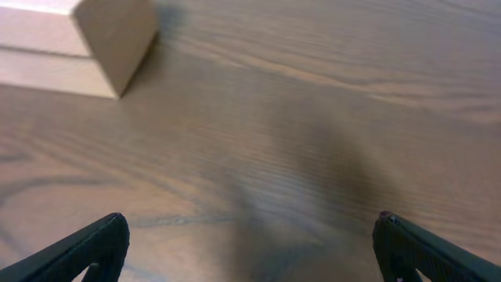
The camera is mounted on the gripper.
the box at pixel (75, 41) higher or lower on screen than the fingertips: higher
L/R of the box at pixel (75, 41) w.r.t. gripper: left
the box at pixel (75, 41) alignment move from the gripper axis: 15 cm left, 6 cm up
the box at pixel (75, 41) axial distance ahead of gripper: 16 cm
